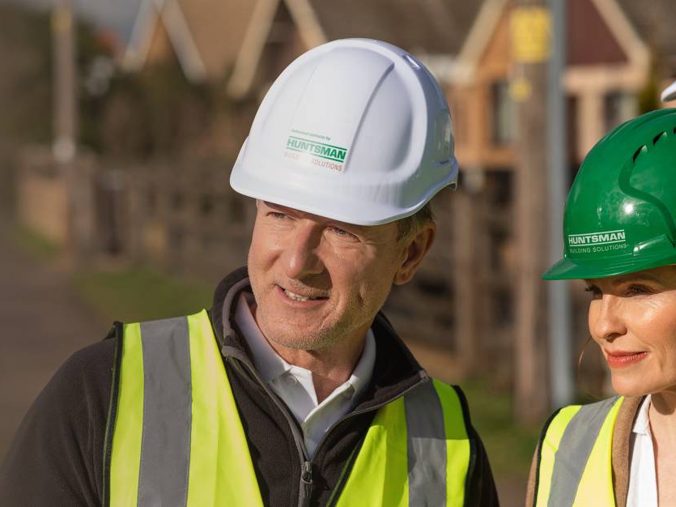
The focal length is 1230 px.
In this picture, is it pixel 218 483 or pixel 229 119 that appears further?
pixel 229 119

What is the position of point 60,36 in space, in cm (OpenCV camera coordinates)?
(-531, -416, 2335)

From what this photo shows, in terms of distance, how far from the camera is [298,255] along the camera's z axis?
285cm

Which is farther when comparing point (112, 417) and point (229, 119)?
point (229, 119)

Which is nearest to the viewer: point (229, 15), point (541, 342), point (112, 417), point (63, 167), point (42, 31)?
point (112, 417)

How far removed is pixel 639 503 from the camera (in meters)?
2.91

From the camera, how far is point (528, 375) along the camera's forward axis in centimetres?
882

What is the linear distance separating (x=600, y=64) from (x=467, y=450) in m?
20.3

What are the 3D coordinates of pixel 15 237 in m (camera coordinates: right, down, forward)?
(-7.44, -0.36, 28.13)

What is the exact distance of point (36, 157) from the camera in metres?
31.8

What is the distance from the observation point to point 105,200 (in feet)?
68.4

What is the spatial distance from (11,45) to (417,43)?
19775 mm

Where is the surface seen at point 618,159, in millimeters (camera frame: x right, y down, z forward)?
(654, -220, 2885)

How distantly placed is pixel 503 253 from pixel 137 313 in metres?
5.35

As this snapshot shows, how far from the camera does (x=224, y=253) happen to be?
16.4 meters

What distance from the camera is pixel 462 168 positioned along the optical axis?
23.3 meters

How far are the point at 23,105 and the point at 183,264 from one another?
70.8 ft

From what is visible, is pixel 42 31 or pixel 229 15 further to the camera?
pixel 42 31

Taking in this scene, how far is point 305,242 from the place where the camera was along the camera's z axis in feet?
9.42

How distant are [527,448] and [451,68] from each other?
17.8 metres

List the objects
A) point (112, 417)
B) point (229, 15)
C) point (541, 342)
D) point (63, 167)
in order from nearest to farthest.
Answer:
point (112, 417) → point (541, 342) → point (63, 167) → point (229, 15)

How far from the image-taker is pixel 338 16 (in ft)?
88.0

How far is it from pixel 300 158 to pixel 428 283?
8.57 m
